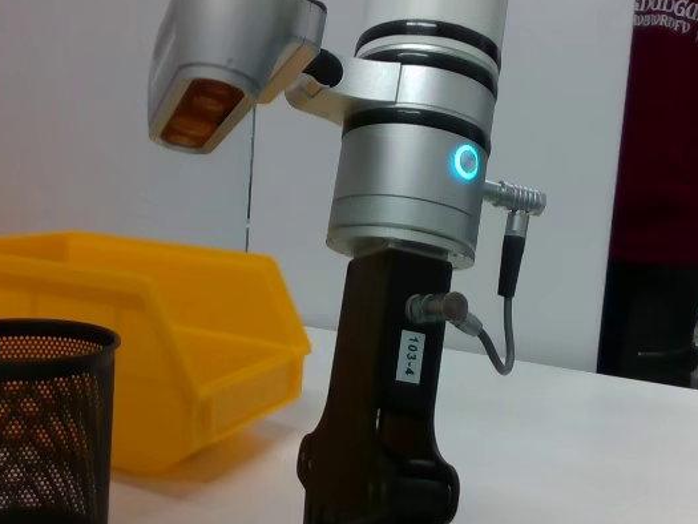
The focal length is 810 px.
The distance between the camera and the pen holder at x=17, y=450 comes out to 33.1 centimeters.
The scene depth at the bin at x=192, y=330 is 58.8 centimeters.
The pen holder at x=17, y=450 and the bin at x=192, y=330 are 25.9 centimeters apart.
